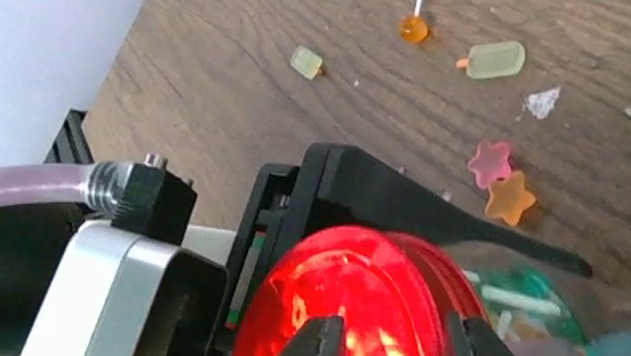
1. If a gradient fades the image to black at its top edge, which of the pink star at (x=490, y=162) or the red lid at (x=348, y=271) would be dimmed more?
The pink star
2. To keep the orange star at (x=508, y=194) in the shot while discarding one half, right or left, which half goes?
Left
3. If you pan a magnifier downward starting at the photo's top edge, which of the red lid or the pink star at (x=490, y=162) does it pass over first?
The pink star
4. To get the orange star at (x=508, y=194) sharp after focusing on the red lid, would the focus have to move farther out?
Yes
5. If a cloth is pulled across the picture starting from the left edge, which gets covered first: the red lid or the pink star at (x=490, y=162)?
The red lid
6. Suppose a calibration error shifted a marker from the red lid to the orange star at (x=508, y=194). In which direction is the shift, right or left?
Right
